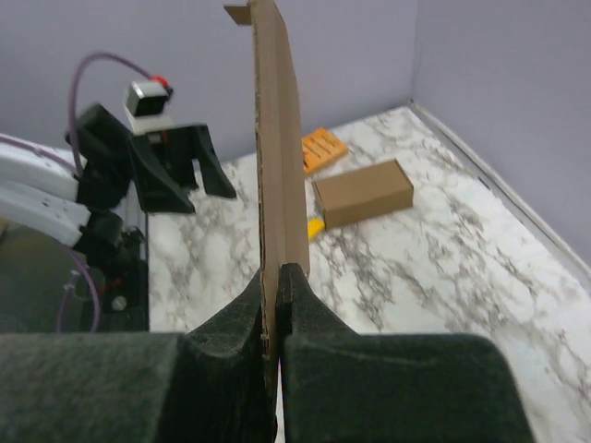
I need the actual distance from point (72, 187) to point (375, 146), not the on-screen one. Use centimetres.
63.1 cm

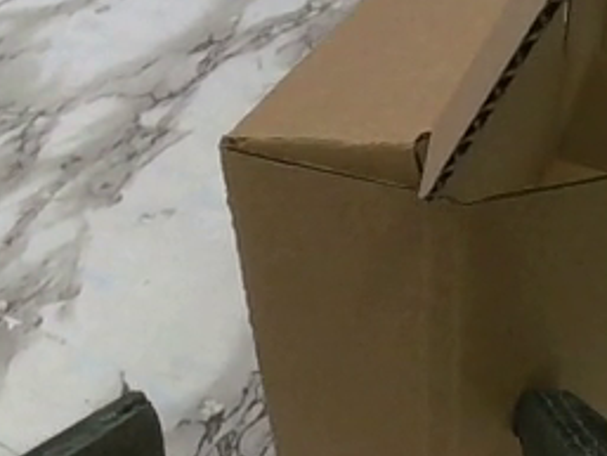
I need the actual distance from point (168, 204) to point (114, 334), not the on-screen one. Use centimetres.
6.2 cm

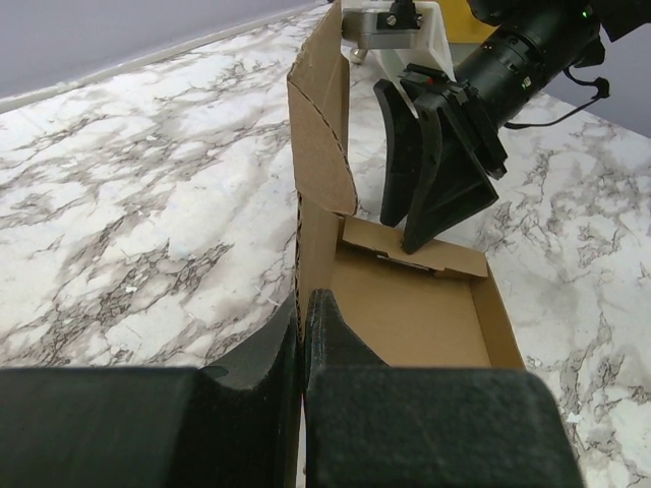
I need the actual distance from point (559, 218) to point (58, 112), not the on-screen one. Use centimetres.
58.5 cm

